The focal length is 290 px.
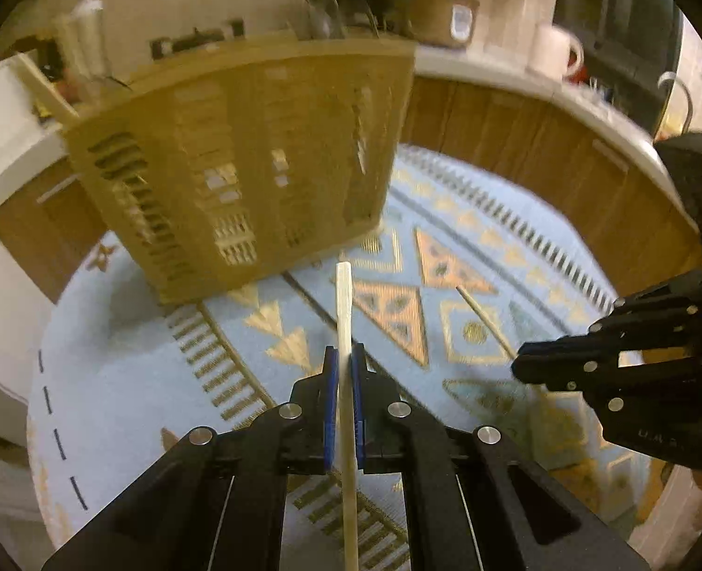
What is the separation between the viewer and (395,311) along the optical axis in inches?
7.51

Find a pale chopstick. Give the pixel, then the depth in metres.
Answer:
[343, 302], 0.154 metres

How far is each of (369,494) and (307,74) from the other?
0.677ft

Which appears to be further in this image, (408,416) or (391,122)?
(391,122)

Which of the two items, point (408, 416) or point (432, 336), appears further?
point (432, 336)

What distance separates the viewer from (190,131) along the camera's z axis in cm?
9.6

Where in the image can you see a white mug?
(557, 52)

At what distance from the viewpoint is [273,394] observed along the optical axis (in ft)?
0.50

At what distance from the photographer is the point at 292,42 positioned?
8.3 centimetres

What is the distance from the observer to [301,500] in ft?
0.39

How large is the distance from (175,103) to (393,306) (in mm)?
172

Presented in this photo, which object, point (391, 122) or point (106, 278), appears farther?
point (106, 278)

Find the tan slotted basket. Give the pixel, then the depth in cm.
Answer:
[244, 176], 12.9 cm

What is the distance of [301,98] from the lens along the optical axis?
108 millimetres

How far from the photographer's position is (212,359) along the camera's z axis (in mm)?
161

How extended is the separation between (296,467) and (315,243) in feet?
0.50

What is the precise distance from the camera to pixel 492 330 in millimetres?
187

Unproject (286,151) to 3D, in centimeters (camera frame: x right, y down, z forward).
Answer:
(-3.2, -6.6, 12.9)

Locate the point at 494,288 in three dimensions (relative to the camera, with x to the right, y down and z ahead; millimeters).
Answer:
(114, 2, 208)

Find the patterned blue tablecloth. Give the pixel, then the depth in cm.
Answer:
(113,358), 14.9 cm

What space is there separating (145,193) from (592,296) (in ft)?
1.19
